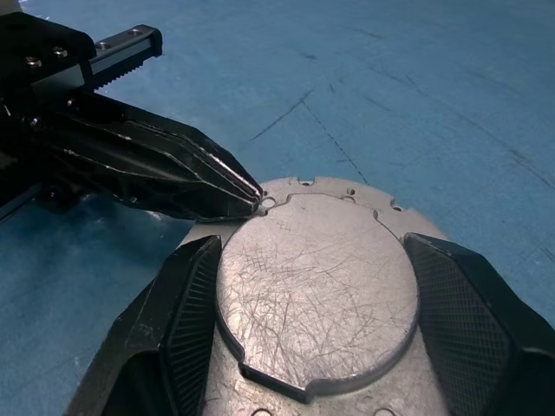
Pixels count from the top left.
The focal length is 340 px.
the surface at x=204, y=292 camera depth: 8.4 centimetres
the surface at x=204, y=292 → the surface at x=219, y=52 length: 22.1 centimetres
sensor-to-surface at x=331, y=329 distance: 8.5 centimetres
